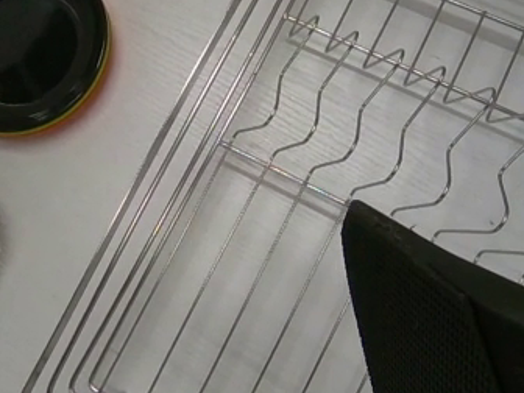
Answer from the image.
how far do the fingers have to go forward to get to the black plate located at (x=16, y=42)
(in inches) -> Approx. 12 in
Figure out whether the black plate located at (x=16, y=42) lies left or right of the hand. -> Left
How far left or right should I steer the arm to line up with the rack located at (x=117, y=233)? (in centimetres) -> 5 cm left
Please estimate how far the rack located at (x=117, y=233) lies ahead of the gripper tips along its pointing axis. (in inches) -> Approx. 6 in
